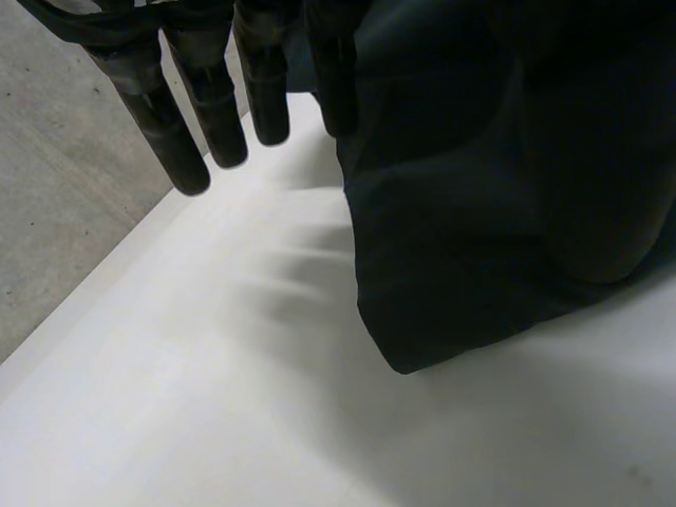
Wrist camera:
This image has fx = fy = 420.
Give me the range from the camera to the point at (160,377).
0.263 m
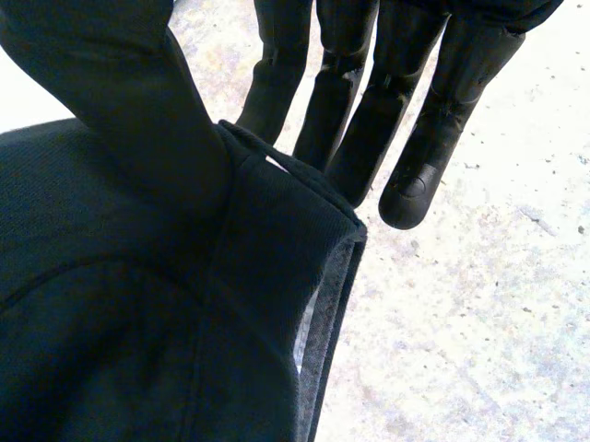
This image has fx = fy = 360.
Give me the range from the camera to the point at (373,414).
0.629 m
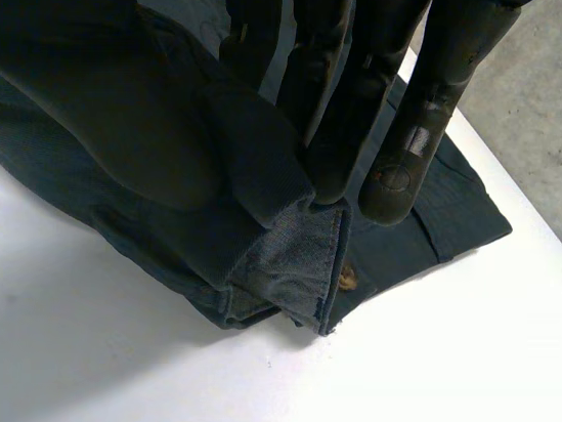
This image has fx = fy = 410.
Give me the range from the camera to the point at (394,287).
0.258 m
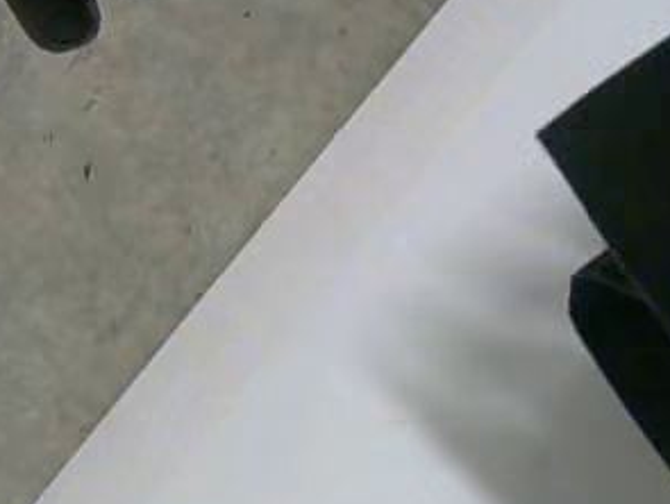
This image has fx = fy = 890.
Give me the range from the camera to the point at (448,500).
0.227 m
